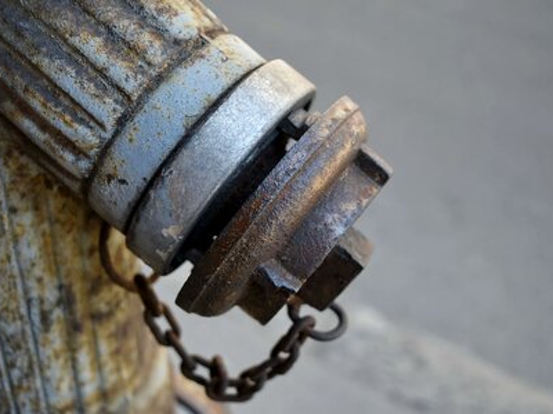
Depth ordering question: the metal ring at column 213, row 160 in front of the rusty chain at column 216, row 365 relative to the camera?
yes

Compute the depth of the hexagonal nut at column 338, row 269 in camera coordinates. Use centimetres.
Approximately 59.7cm.

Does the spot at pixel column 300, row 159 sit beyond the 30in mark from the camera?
no

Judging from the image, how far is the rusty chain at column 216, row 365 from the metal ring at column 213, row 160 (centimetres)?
Just about 14.1cm.

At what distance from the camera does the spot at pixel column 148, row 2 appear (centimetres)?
56.9cm or so.

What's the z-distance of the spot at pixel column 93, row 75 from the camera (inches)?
Its depth is about 22.0in.

